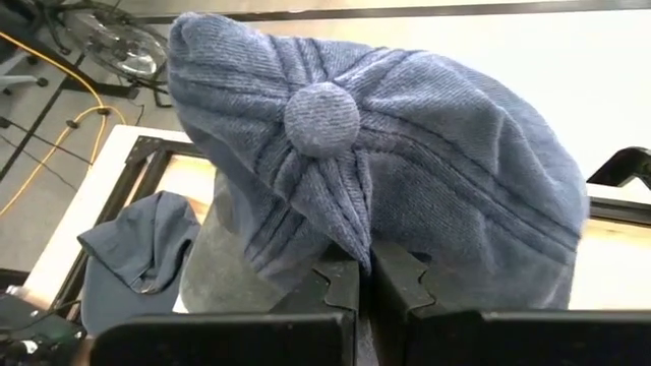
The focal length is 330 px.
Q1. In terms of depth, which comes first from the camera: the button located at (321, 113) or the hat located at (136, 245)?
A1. the button

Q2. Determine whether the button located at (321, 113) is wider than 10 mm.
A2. yep

